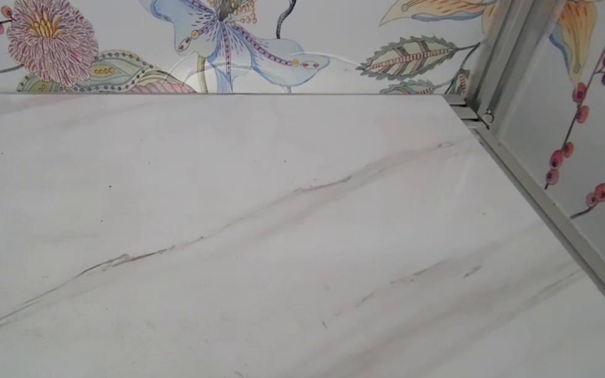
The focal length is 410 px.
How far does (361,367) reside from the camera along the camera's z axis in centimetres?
20.6

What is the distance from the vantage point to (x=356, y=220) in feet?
0.966

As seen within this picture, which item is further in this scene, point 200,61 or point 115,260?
point 200,61

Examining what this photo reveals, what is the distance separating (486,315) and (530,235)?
0.085 m

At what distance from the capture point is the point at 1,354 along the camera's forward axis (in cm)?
18.2

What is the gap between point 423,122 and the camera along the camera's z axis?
414mm

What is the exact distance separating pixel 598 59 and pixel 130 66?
1.414 feet

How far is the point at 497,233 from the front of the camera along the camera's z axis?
0.300 m

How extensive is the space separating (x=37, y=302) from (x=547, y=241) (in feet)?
1.057

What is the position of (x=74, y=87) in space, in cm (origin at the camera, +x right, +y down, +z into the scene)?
(-25.6, -10.5, 44.3)

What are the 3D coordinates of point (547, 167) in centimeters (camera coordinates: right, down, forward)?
(22.5, -1.5, 43.1)

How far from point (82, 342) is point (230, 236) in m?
0.109

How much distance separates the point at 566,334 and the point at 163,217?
9.68 inches

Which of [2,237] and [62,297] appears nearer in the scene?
[62,297]

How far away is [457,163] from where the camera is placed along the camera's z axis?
1.200 feet

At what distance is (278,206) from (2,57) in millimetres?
354

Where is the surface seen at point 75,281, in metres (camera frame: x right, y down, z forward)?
(-0.134, 0.050, 0.223)

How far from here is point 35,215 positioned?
260 mm

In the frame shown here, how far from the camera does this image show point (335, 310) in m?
0.232

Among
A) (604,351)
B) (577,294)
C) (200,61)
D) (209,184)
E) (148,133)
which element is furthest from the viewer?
(200,61)

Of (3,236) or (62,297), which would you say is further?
(3,236)

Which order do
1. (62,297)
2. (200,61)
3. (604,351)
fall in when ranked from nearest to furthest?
1. (62,297)
2. (604,351)
3. (200,61)

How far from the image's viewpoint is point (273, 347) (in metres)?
0.208
